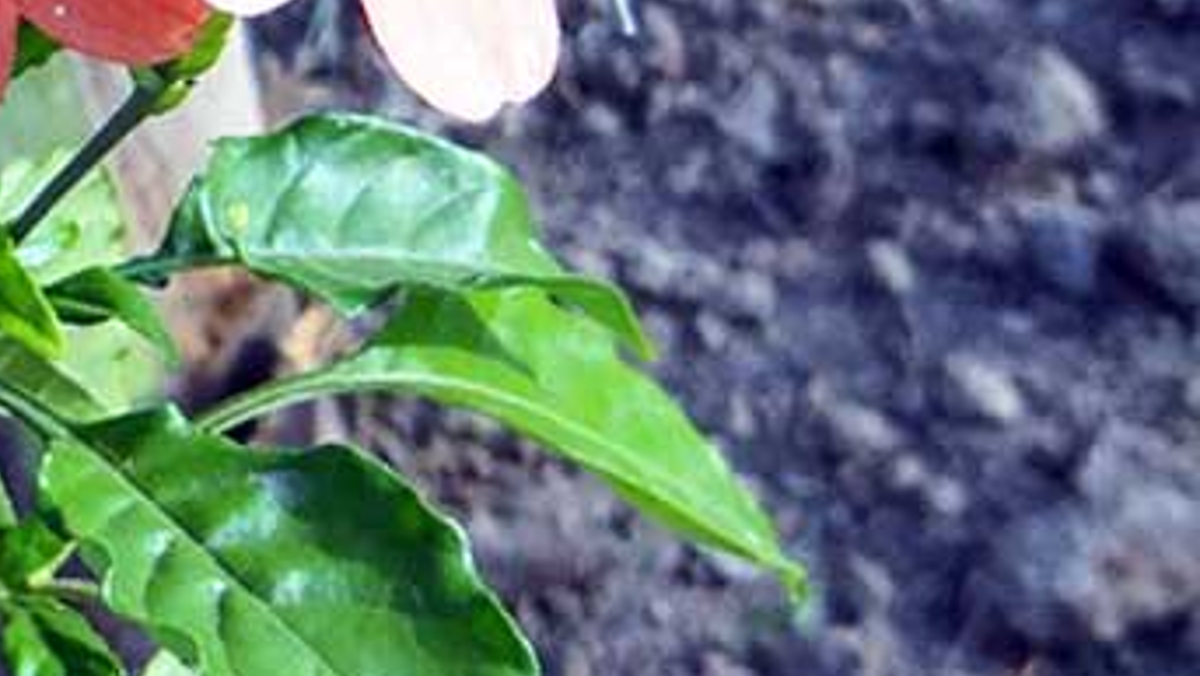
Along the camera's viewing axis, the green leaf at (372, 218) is 16.4 in out.
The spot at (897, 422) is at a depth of 21.4 in.
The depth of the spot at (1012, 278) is 21.8 in.
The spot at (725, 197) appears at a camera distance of 22.5 in.
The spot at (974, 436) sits 21.3 in from the camera.
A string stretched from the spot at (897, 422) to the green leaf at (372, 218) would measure 5.9 in.
